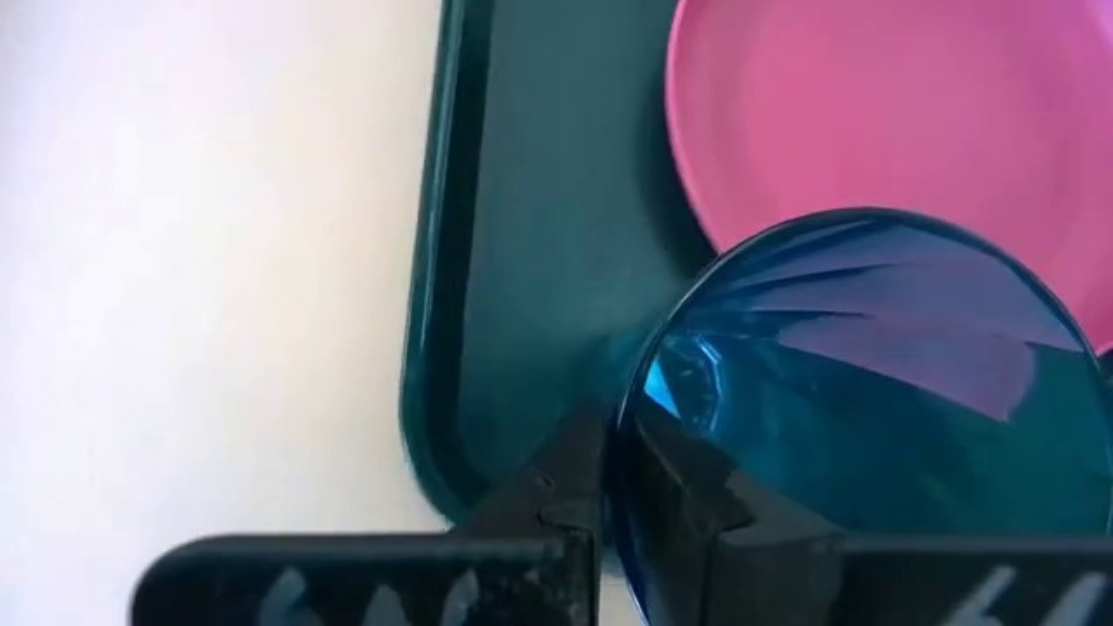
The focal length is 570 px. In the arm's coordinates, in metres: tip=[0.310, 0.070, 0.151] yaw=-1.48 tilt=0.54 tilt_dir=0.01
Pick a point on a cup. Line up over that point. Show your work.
Cup: at (686, 505)
Spot straight below the gripper: (569, 425)
Offset right in the picture: about 0.003 m
Offset up in the picture: about -0.011 m
Picture right, in the arm's axes = (cos(yaw), sin(yaw)) = (cos(-1.48), sin(-1.48)) = (0.091, -0.996)
Picture up, in the arm's axes = (-sin(yaw), cos(yaw)) = (0.996, 0.091)
Move = offset right * picture right + offset up * picture up = 0.003 * (0.091, -0.996) + (-0.011) * (0.996, 0.091) = (-0.011, -0.004) m
Target = tip + move = (0.310, 0.070) + (-0.011, -0.004) = (0.299, 0.066) m
Length of the move = sqrt((-0.011)^2 + (-0.004)^2) = 0.012 m
Lined up before moving (within 0.02 m)? 0.012 < 0.02, so yes
